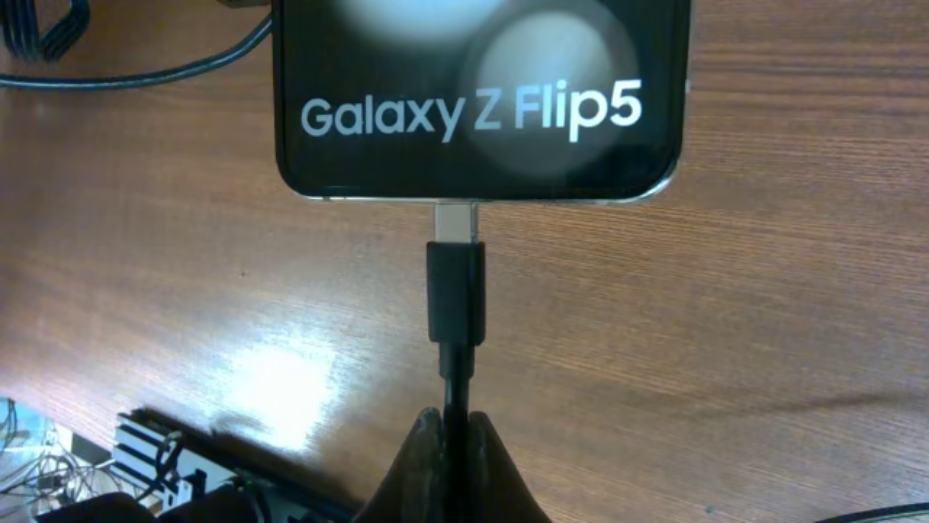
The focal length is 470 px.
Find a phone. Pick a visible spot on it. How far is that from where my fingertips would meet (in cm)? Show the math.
Where the fingertips would meet: at (459, 433), depth: about 9.5 cm
Phone: at (453, 99), depth: about 7.8 cm
Forward = object depth - fingertip depth = 7.8 - 9.5 = -1.7 cm
Right of the fingertips: about -0.1 cm
Down from the fingertips: about -6.1 cm
Straight-line distance = sqrt(forward^2 + right^2 + down^2) = sqrt((-1.7)^2 + (-0.1)^2 + (-6.1)^2) = 6.3 cm
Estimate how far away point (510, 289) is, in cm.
32.6
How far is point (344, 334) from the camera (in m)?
0.384
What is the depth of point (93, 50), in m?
0.550
